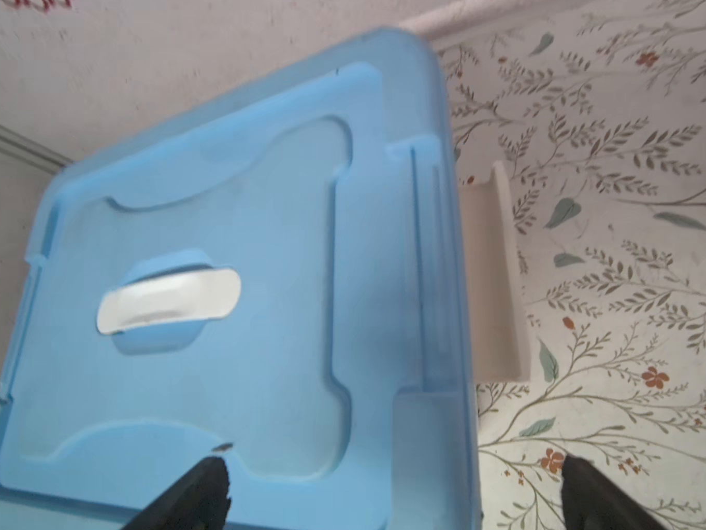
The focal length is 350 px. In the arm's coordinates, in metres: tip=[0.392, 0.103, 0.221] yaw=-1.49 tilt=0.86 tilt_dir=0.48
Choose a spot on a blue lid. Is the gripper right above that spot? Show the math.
Blue lid: at (293, 185)
Spot straight below the gripper: (422, 463)
Gap right in the image: about -0.063 m
Gap up in the image: about 0.113 m
Image right, in the arm's axes = (cos(yaw), sin(yaw)) = (cos(-1.49), sin(-1.49)) = (0.081, -0.997)
Image up, in the arm's axes = (-sin(yaw), cos(yaw)) = (0.997, 0.081)
Move = gap right * image right + gap up * image up = -0.063 * (0.081, -0.997) + 0.113 * (0.997, 0.081) = (0.108, 0.072) m
Goal = tip + move = (0.392, 0.103) + (0.108, 0.072) = (0.500, 0.175) m
Length of the move = sqrt(0.108^2 + 0.072^2) = 0.130 m
Lined up (within 0.02 m)? 0.130 >= 0.02, so no
